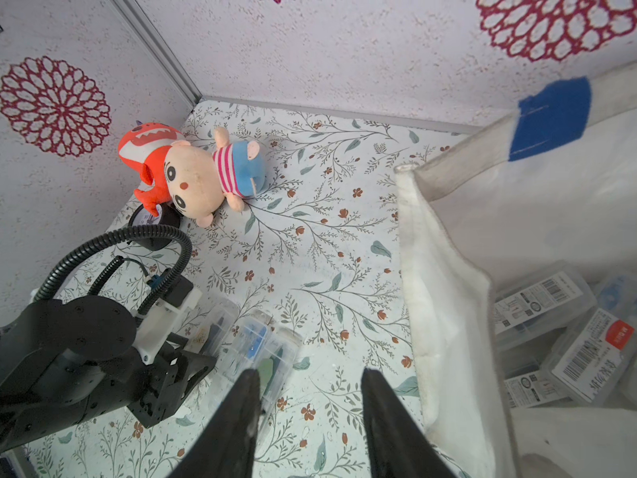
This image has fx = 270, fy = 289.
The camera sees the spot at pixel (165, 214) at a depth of 493mm.
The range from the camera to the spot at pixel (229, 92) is 670mm.
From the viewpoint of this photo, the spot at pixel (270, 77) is 561mm away.
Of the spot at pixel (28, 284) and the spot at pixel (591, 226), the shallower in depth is the spot at pixel (591, 226).
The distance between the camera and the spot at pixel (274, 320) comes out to 386mm.
